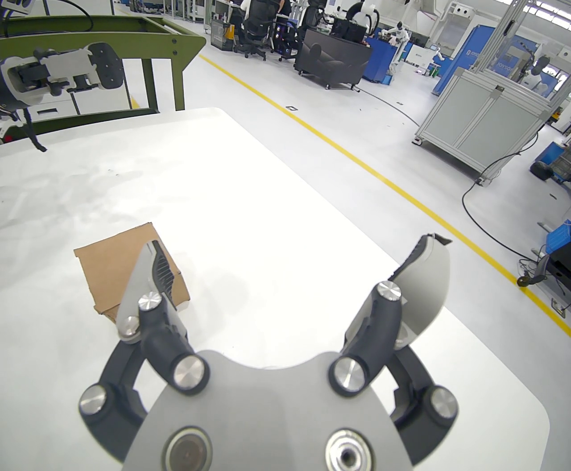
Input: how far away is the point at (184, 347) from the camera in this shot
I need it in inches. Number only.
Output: 2.7
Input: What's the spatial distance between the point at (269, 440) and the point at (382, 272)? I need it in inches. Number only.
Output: 15.0
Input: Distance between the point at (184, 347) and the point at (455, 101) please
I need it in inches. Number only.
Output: 132.0
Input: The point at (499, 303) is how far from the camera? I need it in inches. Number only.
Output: 45.8
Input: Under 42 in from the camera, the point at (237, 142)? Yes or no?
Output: Yes
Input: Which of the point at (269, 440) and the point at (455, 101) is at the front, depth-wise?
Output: point at (269, 440)
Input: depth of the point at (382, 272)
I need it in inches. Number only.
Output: 14.7
